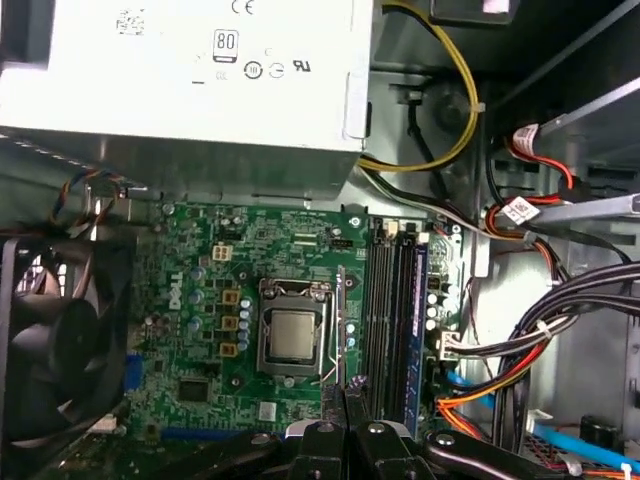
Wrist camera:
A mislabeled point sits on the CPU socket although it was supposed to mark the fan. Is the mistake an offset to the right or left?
right

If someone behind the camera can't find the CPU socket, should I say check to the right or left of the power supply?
right

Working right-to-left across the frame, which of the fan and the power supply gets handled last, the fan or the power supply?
the fan

